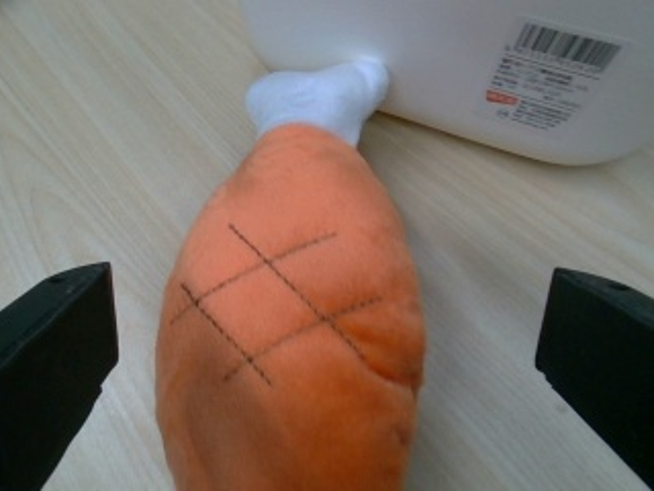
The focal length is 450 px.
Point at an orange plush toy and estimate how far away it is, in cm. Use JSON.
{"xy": [299, 328], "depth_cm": 10.7}
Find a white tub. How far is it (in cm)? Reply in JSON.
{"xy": [481, 70], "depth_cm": 14.0}
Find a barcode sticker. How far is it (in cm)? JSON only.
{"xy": [554, 70], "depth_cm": 12.8}
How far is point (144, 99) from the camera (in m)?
0.210
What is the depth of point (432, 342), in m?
0.153
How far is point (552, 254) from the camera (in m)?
0.161
